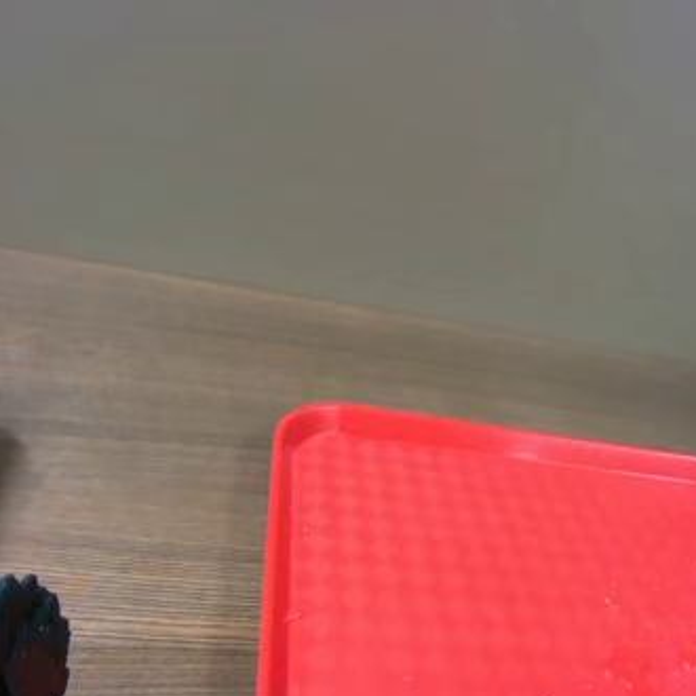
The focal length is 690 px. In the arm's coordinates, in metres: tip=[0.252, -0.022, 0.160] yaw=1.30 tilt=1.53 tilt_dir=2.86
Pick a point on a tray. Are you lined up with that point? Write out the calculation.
Tray: at (517, 570)
Spot straight below the gripper: below the image
Error right in the image ~ 0.103 m
Error up in the image ~ 0.198 m
Image right, in the arm's axes = (cos(yaw), sin(yaw)) = (cos(1.30), sin(1.30)) = (0.267, 0.964)
Image up, in the arm's axes = (-sin(yaw), cos(yaw)) = (-0.964, 0.267)
Move = error right * image right + error up * image up = 0.103 * (0.267, 0.964) + 0.198 * (-0.964, 0.267) = (-0.163, 0.152) m
Goal = tip + move = (0.252, -0.022) + (-0.163, 0.152) = (0.089, 0.130) m
Distance to move = sqrt((-0.163)**2 + 0.152**2) = 0.223 m
Lined up (within 0.02 m)? 0.223 >= 0.02, so no
